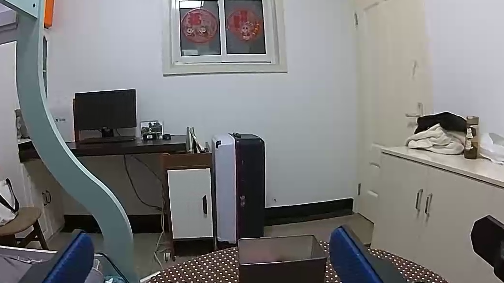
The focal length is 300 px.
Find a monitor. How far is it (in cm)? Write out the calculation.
Pixel: (104, 110)
Edge pixels: (103, 91), (106, 131)
Size in pixels = √((106 − 103)² + (131 − 91)²) = 40 px
Real size ≈ 31.0 cm
Depth = focal length × real size ÷ size in pixels = 300 × 31.0 ÷ 40 = 232.5 cm
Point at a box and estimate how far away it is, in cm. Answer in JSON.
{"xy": [275, 266], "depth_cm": 42.0}
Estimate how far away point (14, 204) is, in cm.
146.9
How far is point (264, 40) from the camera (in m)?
2.429
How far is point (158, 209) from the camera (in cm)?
242.2
